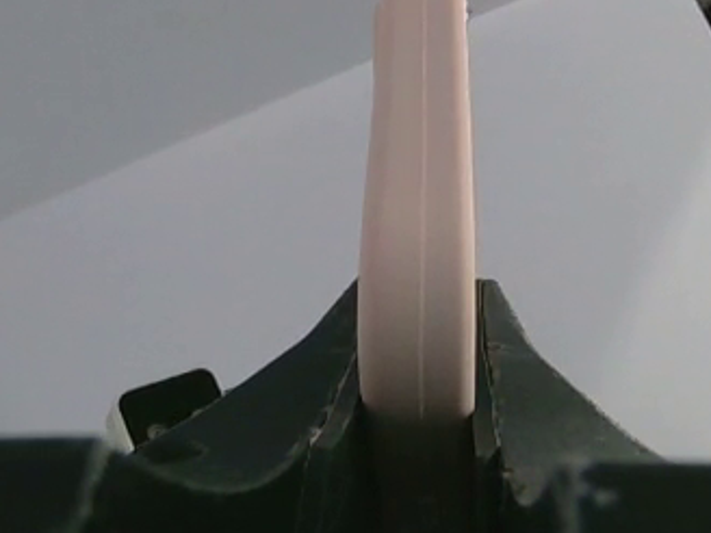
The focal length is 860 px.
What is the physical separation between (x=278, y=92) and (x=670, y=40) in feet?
1.539

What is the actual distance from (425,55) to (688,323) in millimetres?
871

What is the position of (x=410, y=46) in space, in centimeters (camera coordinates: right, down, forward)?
(0.7, -2.7, 10.2)

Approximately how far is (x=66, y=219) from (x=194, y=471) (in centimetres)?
90.0

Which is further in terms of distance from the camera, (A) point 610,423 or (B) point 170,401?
(B) point 170,401

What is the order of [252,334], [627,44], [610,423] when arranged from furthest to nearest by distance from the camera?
[627,44] → [252,334] → [610,423]

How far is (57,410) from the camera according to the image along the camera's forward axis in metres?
0.880

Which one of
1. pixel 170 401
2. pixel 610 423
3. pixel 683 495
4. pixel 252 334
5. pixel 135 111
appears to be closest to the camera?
pixel 683 495

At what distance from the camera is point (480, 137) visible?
0.934m

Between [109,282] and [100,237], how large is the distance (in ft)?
0.162

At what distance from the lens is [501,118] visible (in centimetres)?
93.8

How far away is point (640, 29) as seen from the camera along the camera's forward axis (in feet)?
3.178

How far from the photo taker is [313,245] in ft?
2.964

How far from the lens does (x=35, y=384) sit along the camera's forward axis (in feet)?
2.909

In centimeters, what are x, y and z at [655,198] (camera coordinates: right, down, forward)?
(33.8, -7.6, 92.6)

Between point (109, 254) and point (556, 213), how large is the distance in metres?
0.472

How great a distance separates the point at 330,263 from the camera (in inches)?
35.39

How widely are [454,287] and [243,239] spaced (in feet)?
2.718

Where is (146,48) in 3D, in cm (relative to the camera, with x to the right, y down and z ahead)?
(-17.4, -18.3, 72.7)

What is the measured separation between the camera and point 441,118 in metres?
0.097

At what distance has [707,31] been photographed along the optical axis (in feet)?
3.196

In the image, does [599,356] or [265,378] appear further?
[599,356]

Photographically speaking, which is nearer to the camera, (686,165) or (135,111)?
(135,111)
